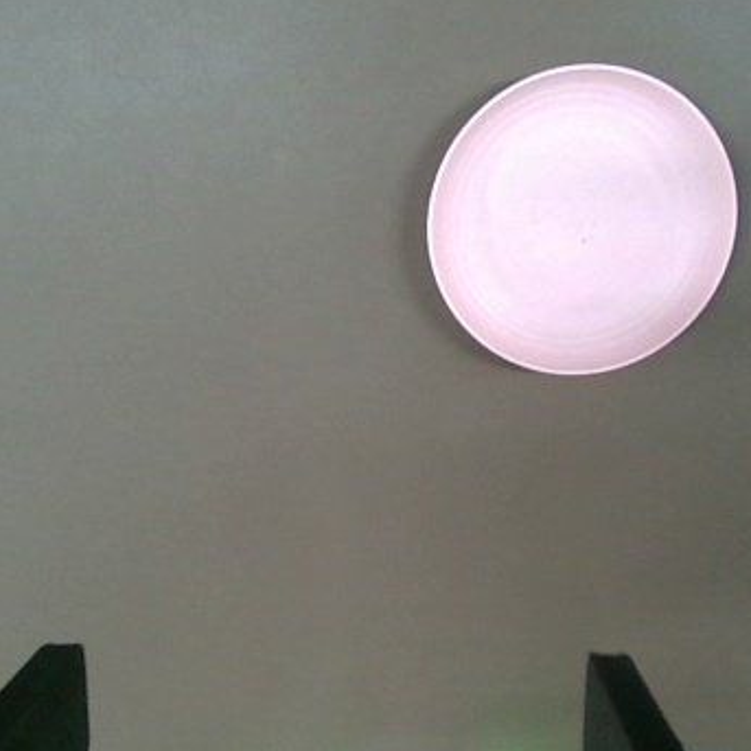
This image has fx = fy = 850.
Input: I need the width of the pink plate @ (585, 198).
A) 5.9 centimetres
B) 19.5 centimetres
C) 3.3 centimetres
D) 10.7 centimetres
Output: B)
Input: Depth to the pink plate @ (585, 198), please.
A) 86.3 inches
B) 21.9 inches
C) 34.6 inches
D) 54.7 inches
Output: B)
